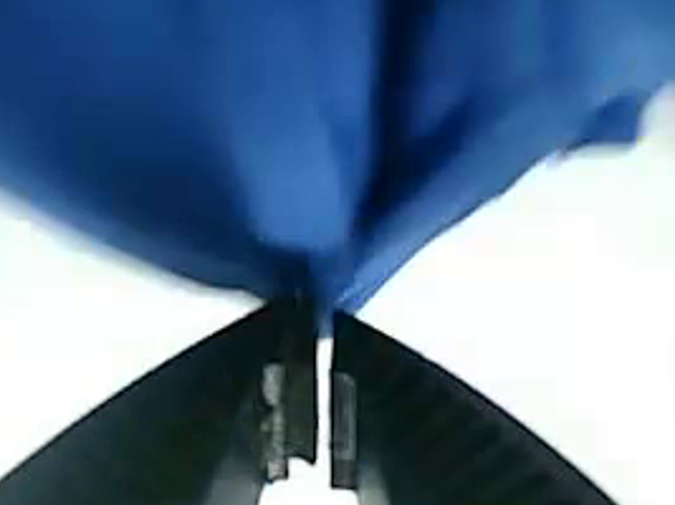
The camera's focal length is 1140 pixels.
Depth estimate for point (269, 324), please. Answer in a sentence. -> Its depth is about 0.130m.
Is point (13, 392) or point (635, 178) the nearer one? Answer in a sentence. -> Point (635, 178) is closest.
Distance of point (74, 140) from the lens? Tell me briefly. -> Approximately 0.132m.
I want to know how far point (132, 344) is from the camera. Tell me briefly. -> 0.155m.
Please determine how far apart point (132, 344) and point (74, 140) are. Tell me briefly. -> About 0.034m.
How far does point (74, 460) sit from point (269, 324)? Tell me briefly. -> approx 0.031m
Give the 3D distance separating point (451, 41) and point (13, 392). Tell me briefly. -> Best guess: 0.084m.
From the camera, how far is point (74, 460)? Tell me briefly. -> About 0.106m from the camera.
